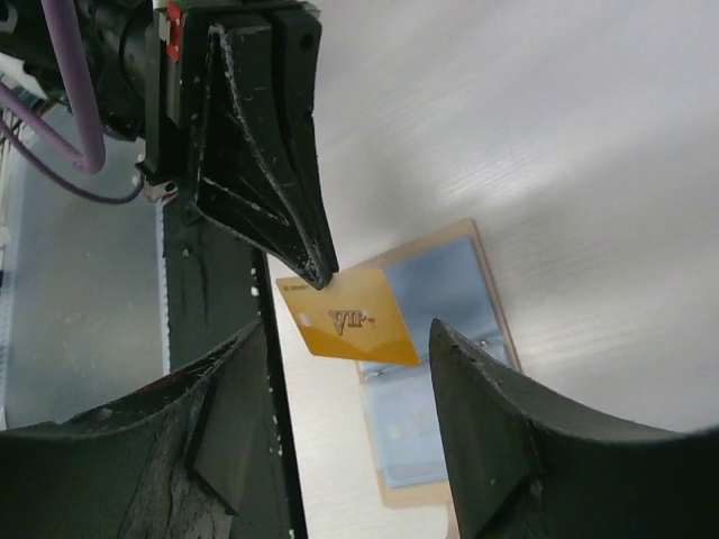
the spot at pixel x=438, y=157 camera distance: 30.4cm.
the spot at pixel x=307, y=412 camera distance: 31.7cm.
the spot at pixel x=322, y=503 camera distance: 29.4cm.
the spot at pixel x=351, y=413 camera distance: 29.7cm.
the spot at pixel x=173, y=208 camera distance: 45.8cm.
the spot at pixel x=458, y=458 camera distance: 10.8cm.
